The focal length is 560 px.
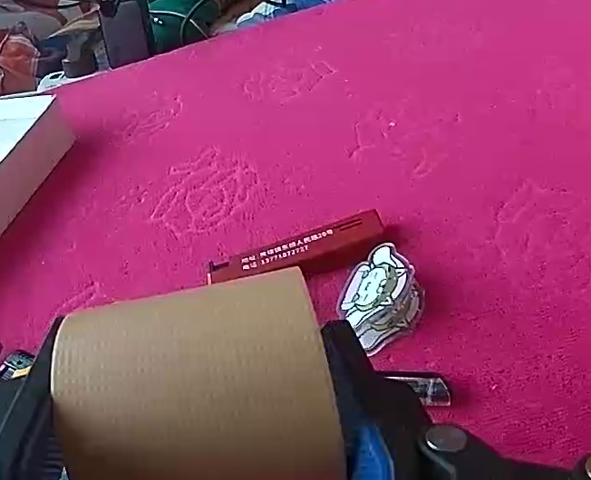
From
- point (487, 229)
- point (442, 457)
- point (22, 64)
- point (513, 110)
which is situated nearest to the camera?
point (442, 457)

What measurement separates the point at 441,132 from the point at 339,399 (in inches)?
8.58

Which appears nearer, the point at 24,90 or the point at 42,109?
the point at 42,109

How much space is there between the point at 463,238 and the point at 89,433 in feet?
0.602

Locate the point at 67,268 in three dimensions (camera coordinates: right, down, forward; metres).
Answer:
(-0.124, 0.017, 0.289)

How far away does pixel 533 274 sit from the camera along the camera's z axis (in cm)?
21.0

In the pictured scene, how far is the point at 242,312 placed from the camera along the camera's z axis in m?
0.098

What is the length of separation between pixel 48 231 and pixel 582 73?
1.091 feet

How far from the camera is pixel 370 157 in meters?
0.287

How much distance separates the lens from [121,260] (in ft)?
0.930

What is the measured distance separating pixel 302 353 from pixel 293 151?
227mm

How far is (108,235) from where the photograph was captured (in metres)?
0.300

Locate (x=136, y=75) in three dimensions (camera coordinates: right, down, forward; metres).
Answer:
(-0.131, -0.137, 0.438)

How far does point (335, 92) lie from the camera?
336mm

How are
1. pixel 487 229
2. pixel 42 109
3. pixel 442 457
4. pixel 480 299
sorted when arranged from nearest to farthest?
pixel 442 457 → pixel 480 299 → pixel 487 229 → pixel 42 109

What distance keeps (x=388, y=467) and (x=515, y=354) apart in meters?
0.132

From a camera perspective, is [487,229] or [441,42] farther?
[441,42]

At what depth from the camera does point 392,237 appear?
0.808 feet

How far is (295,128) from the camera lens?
32.2 centimetres

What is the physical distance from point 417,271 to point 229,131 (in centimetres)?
16.4

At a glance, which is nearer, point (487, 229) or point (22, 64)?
point (487, 229)

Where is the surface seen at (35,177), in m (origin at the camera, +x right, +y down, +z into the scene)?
(-0.176, -0.041, 0.351)

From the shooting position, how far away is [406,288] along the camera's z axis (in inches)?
8.07
